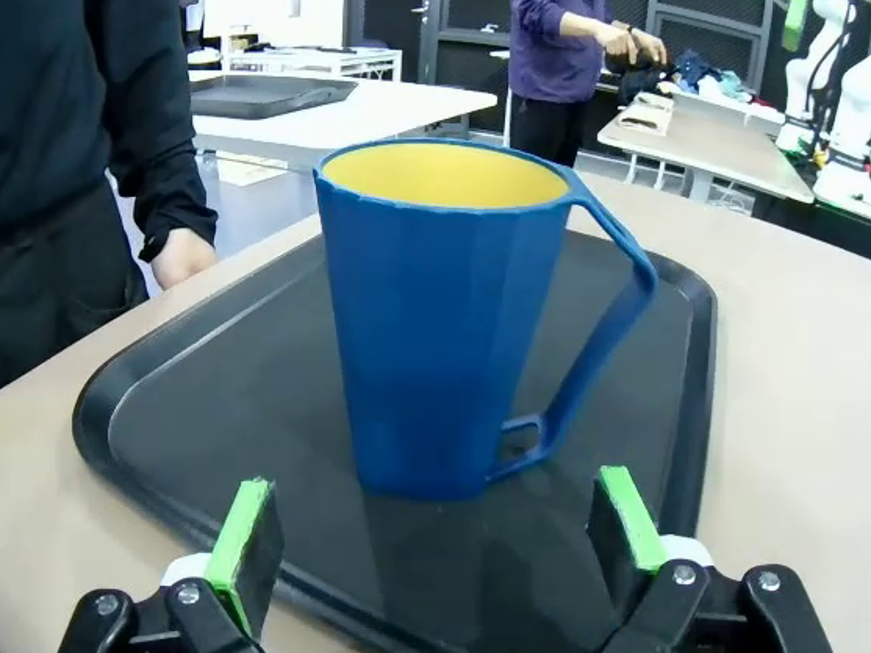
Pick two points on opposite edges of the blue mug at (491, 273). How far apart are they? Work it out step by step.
True size ≈ 12.6 cm
Endpoints: (473, 143), (519, 469)
Size in the image = √((519 - 473)² + (469 - 143)²) = 329 px
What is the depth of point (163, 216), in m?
0.400
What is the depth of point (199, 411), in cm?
24.0
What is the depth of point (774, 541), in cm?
19.5
